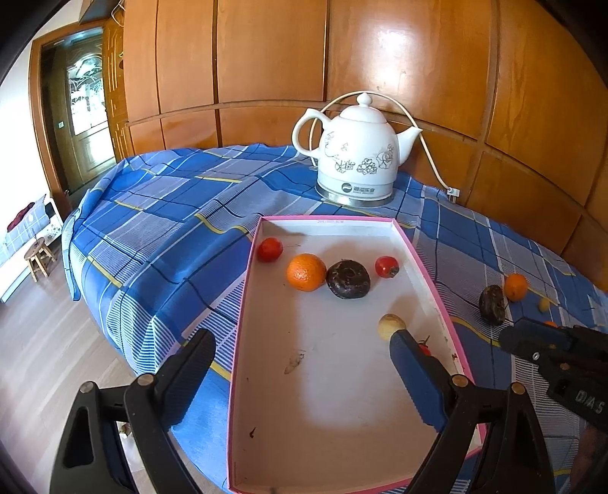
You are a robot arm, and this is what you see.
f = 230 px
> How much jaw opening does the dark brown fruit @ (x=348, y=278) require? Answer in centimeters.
It's about 4.6 cm across.
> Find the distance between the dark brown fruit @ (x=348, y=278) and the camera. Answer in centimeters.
22.8 cm from the camera.
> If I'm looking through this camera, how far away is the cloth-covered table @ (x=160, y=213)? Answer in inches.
Depth: 15.0 in.
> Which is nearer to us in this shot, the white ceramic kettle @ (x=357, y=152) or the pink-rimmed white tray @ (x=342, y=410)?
the pink-rimmed white tray
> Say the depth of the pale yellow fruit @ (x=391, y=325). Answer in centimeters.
About 18.7 cm from the camera.
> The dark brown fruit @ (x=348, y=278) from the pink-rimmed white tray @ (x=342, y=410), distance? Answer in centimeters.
About 12.5 cm apart.
